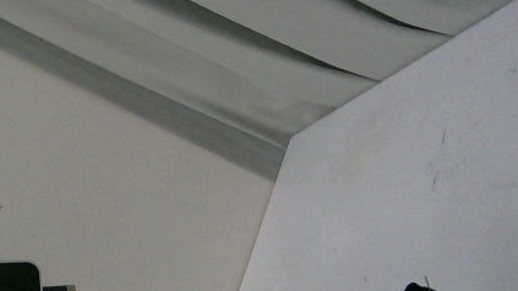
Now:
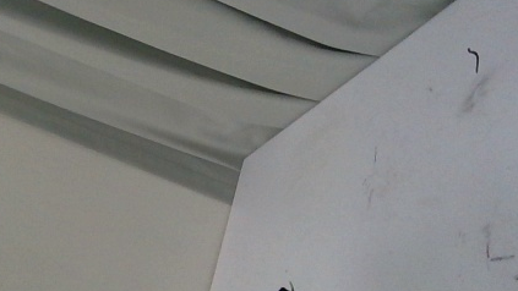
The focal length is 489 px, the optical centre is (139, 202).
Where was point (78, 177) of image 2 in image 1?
[124, 144]
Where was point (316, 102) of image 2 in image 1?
[377, 81]
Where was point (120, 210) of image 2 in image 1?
[163, 180]
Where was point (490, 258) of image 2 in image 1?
out of view
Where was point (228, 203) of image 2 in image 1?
[271, 180]
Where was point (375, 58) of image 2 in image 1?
[449, 37]
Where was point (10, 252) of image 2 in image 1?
[52, 213]
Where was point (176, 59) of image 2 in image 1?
[238, 27]
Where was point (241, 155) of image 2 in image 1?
[289, 133]
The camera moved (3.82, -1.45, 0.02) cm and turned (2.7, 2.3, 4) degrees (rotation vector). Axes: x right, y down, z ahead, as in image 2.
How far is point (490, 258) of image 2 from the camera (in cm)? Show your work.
In image 1: out of view, so can't triangulate
Depth ≈ 33.7 cm
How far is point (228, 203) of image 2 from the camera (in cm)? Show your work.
In image 1: (271, 180)
Lens distortion: small
Without the rotation = (271, 180) rotated by (-2.7, -2.3, -4) degrees = (249, 195)
Parallax in x = 249 − 228 = 21 px
Pixels from centre = 249 − 139 = 110 px
Depth = (focal length × move right − pixels from centre × move ahead) ÷ parallax = (489 × 3.82 − 110 × 0.02) ÷ 21 = (1867.98 − 2.2) ÷ 21 = 1865.78 ÷ 21 = 88.8 cm
